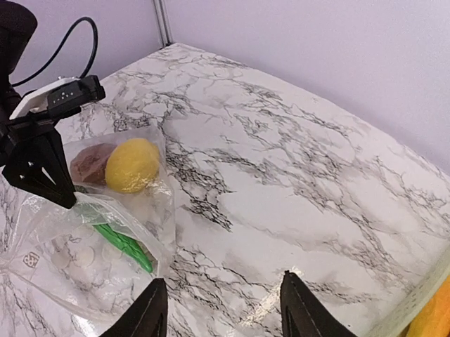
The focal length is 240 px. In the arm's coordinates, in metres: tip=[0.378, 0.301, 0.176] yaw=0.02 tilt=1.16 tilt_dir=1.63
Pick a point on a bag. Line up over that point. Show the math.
Bag: at (91, 255)
Spot straight below the gripper: (234, 319)
Error right in the image ≈ -0.183 m
Error up in the image ≈ 0.069 m
Image right, in the arm's axes = (cos(yaw), sin(yaw)) = (cos(0.02), sin(0.02)) = (1.000, 0.020)
Image up, in the arm's axes = (-sin(yaw), cos(yaw)) = (-0.020, 1.000)
Move = error right * image right + error up * image up = -0.183 * (1.000, 0.020) + 0.069 * (-0.020, 1.000) = (-0.184, 0.065) m
New position = tip + move = (0.378, 0.301) + (-0.184, 0.065) = (0.194, 0.366) m
Distance to move = sqrt((-0.184)^2 + 0.065^2) = 0.195 m
Lined up to begin with (within 0.02 m)? 0.195 >= 0.02, so no
